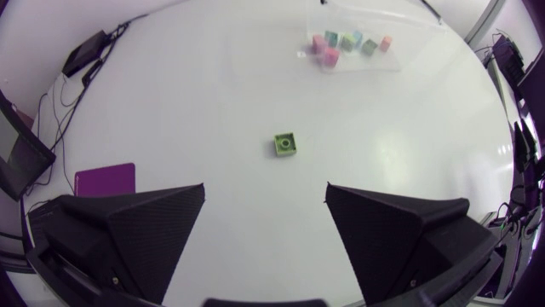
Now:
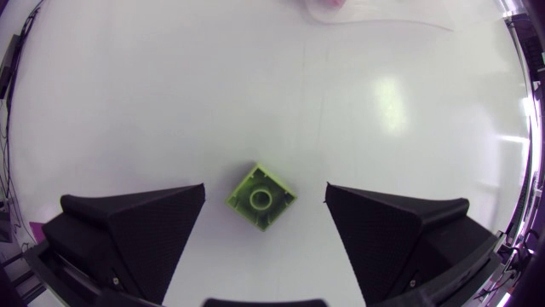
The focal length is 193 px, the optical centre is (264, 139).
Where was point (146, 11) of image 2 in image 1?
[253, 58]
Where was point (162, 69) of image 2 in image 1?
[264, 83]
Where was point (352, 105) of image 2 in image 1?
[339, 102]
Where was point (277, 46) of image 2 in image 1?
[310, 81]
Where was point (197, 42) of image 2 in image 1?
[280, 76]
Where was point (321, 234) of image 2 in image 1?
[330, 152]
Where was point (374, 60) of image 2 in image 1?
[348, 87]
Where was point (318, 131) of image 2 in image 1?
[326, 109]
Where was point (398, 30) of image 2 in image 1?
[361, 75]
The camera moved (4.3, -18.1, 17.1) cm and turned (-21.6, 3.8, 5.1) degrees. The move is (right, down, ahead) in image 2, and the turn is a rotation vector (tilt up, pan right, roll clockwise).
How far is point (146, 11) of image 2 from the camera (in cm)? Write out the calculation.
Match in image 1: (253, 58)
Lens distortion: too large to triangulate
Estimated depth: about 12.8 cm
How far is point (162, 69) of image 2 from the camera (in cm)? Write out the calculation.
Match in image 1: (264, 83)
Lens distortion: too large to triangulate
Estimated depth: about 13.0 cm
